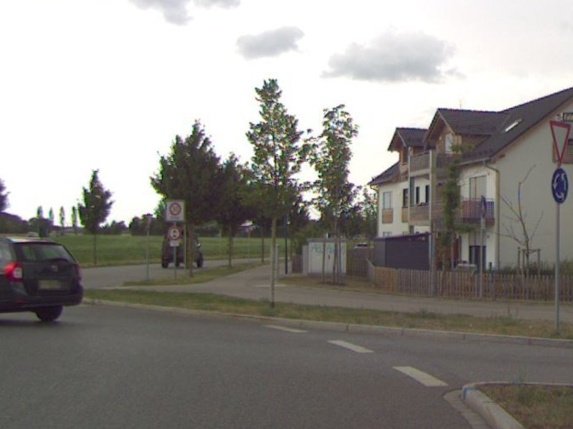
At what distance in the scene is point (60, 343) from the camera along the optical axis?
11854 millimetres

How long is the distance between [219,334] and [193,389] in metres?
4.64

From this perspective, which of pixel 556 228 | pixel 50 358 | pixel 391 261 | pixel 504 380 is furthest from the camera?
pixel 556 228

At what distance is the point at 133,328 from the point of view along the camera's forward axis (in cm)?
1398

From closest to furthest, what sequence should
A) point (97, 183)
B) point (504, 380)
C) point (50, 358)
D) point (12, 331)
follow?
point (504, 380), point (50, 358), point (12, 331), point (97, 183)

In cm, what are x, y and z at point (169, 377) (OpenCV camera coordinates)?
(-117, 161, 884)

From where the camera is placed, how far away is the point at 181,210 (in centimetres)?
3724

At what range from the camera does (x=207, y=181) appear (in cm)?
3825

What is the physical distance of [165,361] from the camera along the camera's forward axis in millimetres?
10016

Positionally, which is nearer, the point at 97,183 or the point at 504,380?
the point at 504,380

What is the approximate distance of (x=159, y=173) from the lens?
3866 cm

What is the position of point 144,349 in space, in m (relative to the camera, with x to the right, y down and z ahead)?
(-1.78, 1.68, 11.21)

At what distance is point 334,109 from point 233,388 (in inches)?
1110

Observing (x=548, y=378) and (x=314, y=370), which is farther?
(x=314, y=370)

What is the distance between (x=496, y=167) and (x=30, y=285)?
31.7 metres

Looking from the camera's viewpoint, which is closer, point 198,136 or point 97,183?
point 198,136

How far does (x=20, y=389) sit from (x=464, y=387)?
412 centimetres

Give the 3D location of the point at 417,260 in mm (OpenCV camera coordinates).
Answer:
(5870, 1937, 37092)

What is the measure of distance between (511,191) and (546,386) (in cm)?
3626

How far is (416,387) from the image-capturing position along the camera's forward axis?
323 inches

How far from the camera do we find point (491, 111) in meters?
49.3

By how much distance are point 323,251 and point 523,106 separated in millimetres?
15527

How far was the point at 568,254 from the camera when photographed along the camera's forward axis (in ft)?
117
